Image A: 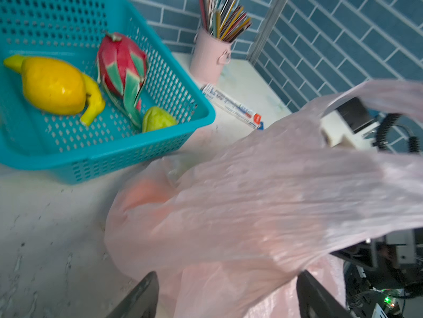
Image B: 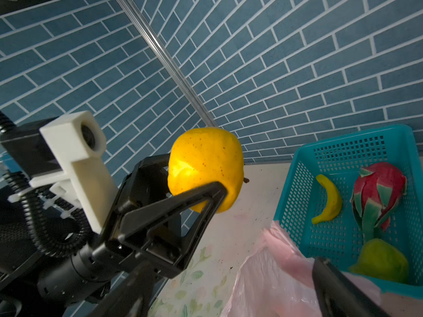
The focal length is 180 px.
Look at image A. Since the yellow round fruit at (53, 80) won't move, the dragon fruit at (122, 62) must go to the left in the image to meet it.
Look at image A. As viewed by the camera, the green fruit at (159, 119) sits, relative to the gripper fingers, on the left.
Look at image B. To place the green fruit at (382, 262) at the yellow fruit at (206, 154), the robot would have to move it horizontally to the left in the image.
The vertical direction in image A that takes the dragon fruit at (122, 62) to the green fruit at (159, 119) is down.
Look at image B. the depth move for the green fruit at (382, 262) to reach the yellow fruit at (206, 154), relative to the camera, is closer
